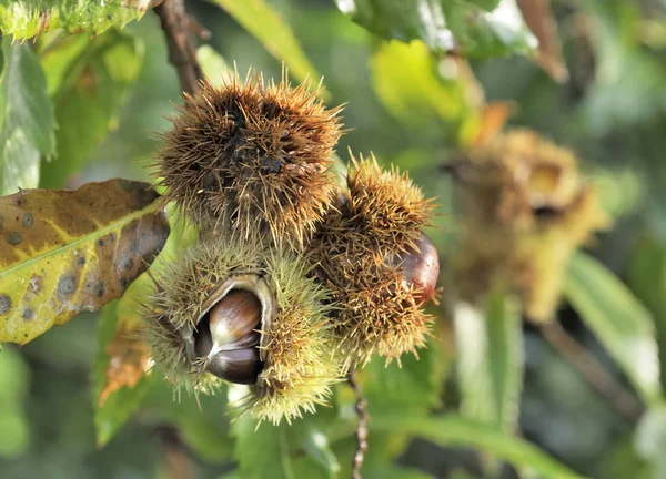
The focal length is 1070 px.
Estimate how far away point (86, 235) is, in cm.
34.2
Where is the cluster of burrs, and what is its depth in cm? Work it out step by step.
Pixel: (284, 251)
Edges: (248, 78), (311, 410)
Apparent size = sqrt((311 - 248)^2 + (410 - 78)^2) = 338 px
Actual size: about 10.5 cm
Depth = focal length * actual size / apparent size = 1070 * 10.5 / 338 = 33.2 cm
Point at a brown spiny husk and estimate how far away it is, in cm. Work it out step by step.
Pixel: (371, 266)
Edges: (371, 355), (373, 158)
Apparent size = sqrt((373 - 371)^2 + (355 - 158)^2) = 197 px
Actual size: about 6.2 cm
Depth = focal length * actual size / apparent size = 1070 * 6.2 / 197 = 33.7 cm
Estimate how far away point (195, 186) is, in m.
0.330
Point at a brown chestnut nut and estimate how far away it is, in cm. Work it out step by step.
Pixel: (232, 337)
Edges: (229, 380), (235, 289)
Apparent size = sqrt((235 - 229)^2 + (380 - 289)^2) = 91 px
Actual size: about 2.8 cm
Depth = focal length * actual size / apparent size = 1070 * 2.8 / 91 = 32.9 cm
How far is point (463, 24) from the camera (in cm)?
39.2
